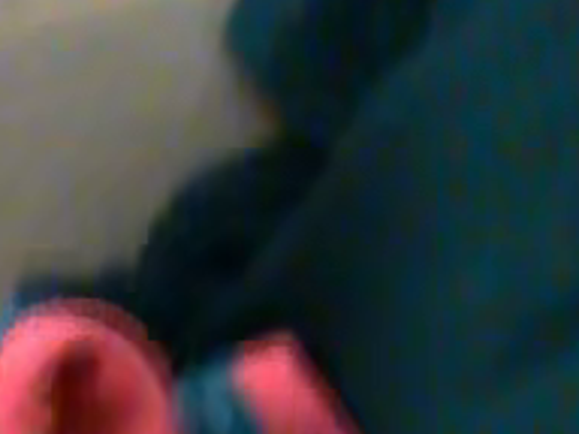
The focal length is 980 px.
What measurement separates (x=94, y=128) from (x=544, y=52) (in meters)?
0.09

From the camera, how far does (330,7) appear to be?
20.0 cm

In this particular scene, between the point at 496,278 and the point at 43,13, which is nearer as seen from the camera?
the point at 496,278

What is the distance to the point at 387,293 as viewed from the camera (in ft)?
0.55

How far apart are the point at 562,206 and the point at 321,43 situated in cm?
5.9

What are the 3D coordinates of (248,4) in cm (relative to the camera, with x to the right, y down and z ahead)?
(-0.9, -4.4, 21.3)

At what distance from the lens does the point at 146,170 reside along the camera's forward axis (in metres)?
0.21

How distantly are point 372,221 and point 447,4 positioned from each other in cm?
3.8

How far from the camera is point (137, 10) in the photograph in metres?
0.22

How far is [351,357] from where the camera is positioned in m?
0.17

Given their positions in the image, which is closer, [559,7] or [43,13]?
[559,7]

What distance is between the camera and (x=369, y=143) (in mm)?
168

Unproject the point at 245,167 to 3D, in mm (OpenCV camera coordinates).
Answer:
(-10, -10, 210)

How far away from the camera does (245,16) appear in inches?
8.40

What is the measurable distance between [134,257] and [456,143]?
0.239 ft

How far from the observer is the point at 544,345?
0.17 metres

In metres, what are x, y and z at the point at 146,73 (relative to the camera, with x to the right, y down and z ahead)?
(-0.032, -0.032, 0.218)

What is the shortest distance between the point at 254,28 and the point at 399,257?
0.07 metres

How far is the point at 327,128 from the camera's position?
0.20 meters

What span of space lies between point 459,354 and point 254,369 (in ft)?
0.12

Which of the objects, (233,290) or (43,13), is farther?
(43,13)
